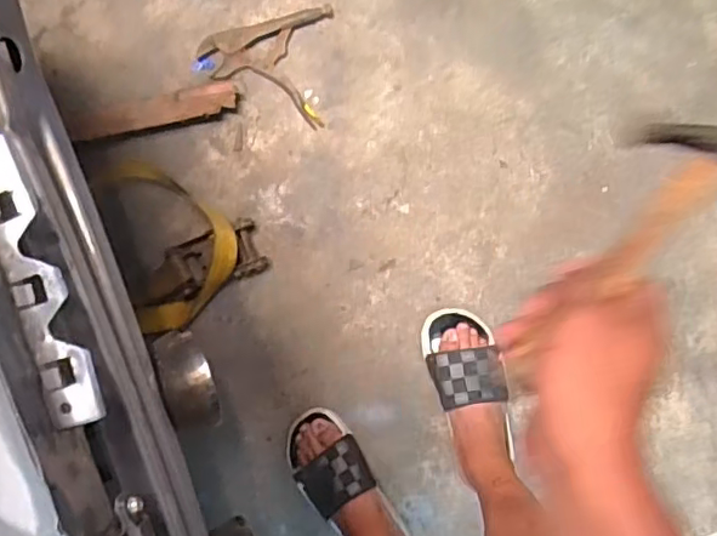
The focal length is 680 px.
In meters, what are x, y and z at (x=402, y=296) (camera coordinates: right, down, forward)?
(0.068, 0.045, 1.061)

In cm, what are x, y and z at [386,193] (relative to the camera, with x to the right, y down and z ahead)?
(4.3, -11.5, 105.9)

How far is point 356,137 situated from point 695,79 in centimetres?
51.4

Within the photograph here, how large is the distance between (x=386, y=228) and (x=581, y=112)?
1.139ft

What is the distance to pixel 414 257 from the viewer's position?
106.0 centimetres

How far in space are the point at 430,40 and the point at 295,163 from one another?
0.277 m

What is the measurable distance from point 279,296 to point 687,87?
0.692 metres

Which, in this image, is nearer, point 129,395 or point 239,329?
point 129,395

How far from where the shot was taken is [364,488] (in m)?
1.001

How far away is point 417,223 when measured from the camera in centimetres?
106.0

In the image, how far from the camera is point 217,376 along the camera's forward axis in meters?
1.053

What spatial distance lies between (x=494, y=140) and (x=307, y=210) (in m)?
0.306

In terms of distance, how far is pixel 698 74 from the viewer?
1035mm

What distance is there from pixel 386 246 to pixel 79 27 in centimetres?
58.2

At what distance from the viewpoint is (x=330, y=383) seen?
1.071m

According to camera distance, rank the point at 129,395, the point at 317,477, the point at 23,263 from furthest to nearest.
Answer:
the point at 317,477
the point at 129,395
the point at 23,263

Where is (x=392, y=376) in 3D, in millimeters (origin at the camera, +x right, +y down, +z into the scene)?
(53, 171, 1067)

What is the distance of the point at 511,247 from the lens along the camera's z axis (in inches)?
41.87

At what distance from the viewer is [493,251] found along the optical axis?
41.61 inches

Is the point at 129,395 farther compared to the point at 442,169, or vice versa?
the point at 442,169

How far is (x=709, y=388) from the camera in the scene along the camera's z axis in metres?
1.043

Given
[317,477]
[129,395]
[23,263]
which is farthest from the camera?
[317,477]
